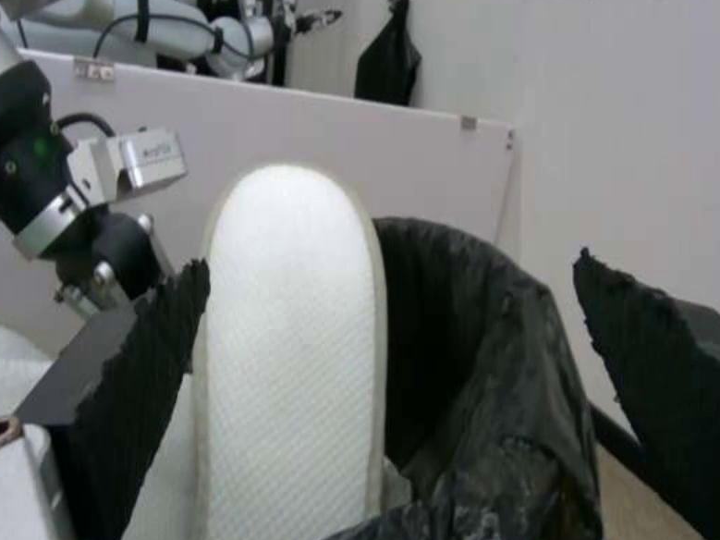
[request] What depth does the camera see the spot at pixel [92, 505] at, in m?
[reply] 0.076 metres
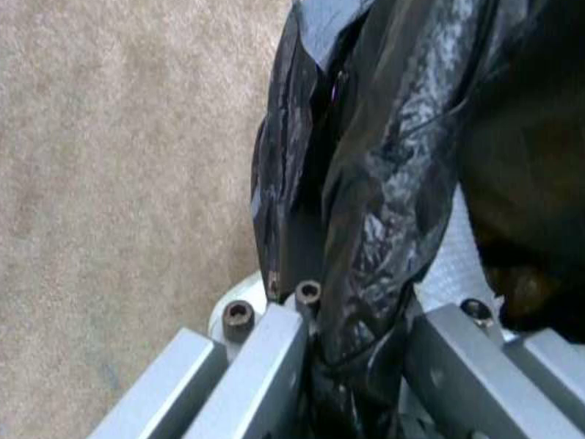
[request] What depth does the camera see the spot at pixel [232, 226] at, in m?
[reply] 0.485 metres
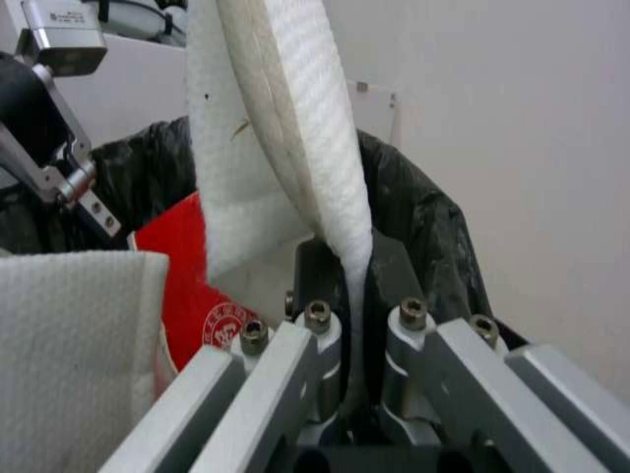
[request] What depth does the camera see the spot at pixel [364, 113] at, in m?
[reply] 1.046 metres
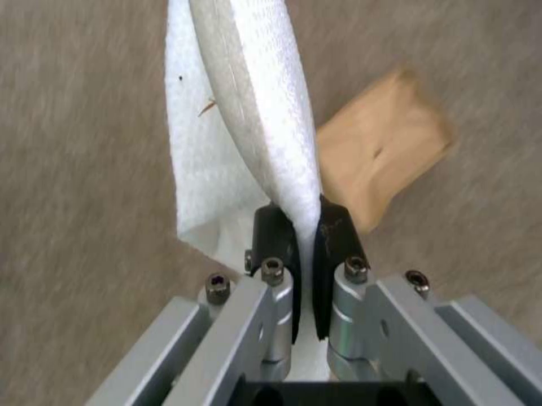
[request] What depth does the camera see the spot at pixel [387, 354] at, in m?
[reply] 0.078 metres
